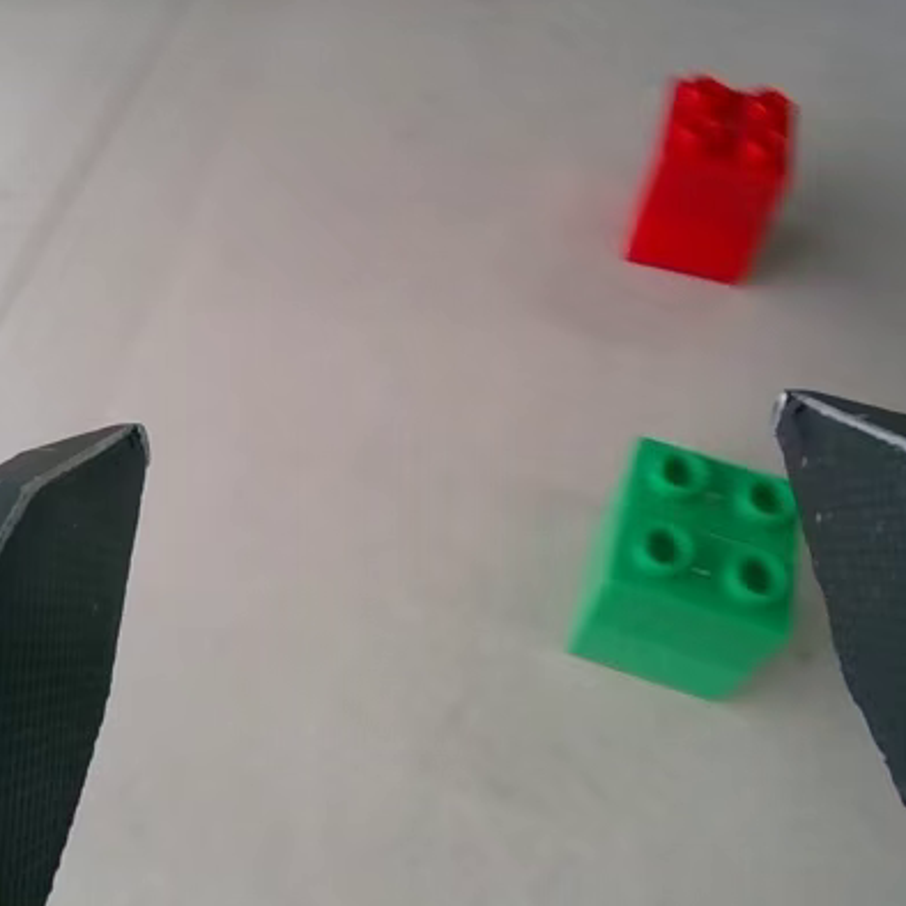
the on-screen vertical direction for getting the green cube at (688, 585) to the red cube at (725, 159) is up
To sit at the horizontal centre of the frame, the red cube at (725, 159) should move left.
